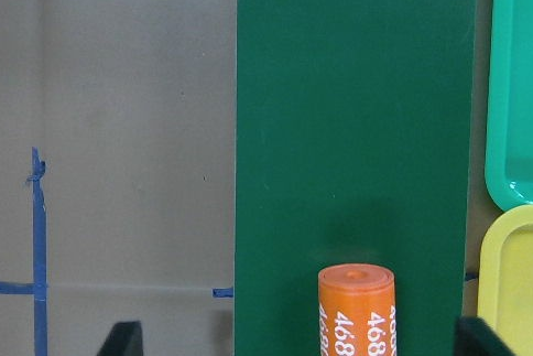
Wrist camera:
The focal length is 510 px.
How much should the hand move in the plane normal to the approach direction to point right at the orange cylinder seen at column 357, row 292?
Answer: Move 0.043 m to the right and 0.034 m down.
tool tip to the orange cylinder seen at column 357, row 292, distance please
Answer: It measures 0.133 m.
